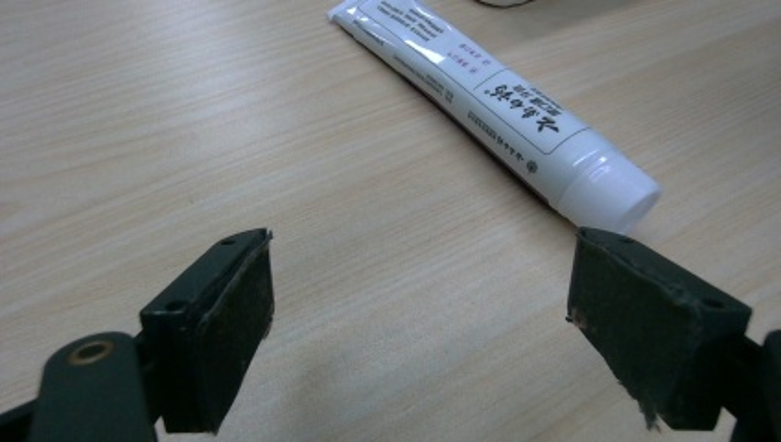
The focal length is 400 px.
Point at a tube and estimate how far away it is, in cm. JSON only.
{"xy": [489, 102], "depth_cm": 16.0}
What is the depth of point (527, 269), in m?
0.142
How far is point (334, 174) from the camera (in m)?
0.167
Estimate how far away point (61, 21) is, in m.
0.234
